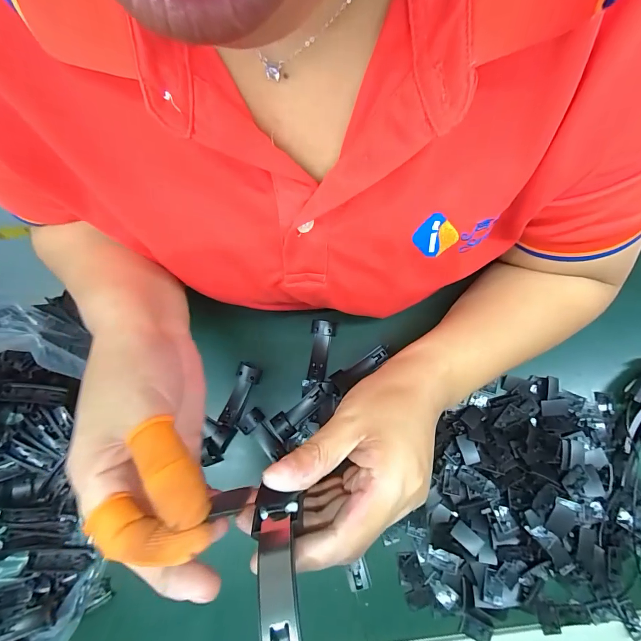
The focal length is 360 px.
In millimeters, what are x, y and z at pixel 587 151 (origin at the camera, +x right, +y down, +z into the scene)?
(129, -82, 172)

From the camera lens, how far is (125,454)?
17.6 centimetres

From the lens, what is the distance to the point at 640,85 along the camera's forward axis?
5.79 inches

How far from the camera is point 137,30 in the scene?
0.485 ft

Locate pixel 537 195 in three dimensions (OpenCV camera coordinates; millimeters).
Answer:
(116, -67, 190)

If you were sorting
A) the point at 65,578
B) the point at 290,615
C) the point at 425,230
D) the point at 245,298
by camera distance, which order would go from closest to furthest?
1. the point at 290,615
2. the point at 425,230
3. the point at 245,298
4. the point at 65,578

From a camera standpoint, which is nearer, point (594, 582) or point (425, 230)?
point (425, 230)

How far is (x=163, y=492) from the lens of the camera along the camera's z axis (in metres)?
0.152

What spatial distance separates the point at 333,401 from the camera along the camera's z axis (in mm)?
346

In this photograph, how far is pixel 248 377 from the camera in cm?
35.3

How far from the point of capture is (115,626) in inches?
11.78

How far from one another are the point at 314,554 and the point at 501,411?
0.799ft

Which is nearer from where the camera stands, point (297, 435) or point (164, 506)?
point (164, 506)

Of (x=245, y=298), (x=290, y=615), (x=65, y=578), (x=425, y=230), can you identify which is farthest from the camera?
(x=65, y=578)

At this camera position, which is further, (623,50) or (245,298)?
(245,298)

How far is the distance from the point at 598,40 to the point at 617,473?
0.338 metres

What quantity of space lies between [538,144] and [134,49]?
0.603 ft

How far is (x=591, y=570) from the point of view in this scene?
0.962ft

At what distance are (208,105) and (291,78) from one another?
4.2 cm

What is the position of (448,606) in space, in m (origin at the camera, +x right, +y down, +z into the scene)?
(0.110, 0.246, 0.297)

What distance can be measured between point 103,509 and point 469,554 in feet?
0.936

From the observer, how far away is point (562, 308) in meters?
0.273

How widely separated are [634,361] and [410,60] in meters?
0.372
